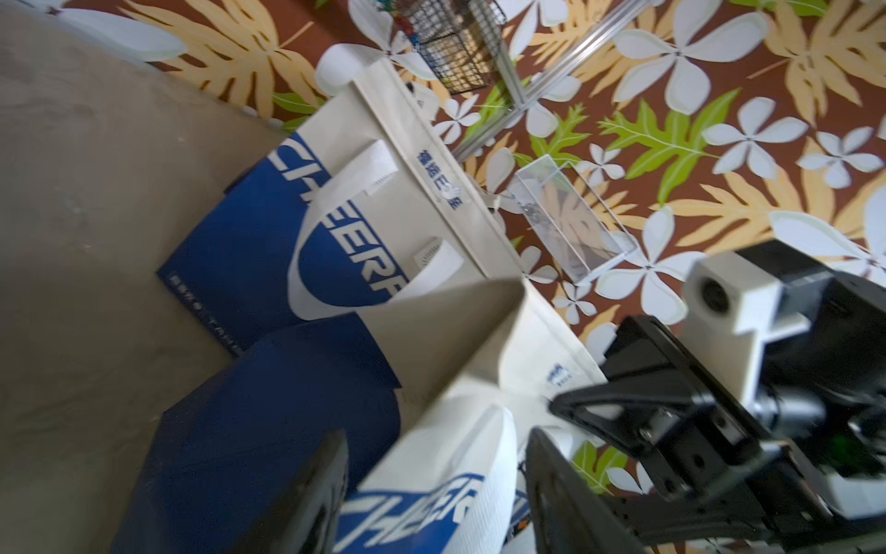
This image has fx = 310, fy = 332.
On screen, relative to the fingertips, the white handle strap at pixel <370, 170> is higher.
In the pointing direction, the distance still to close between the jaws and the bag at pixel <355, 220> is 191 mm.
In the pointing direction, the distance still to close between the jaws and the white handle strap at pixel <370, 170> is 177 mm.
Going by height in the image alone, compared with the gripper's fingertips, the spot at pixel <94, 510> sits lower.
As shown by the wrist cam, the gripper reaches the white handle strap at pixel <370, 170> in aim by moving up.
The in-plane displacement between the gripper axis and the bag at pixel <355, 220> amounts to 71 mm left and 5 mm up.
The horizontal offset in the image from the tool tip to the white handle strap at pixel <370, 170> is 51 mm left.
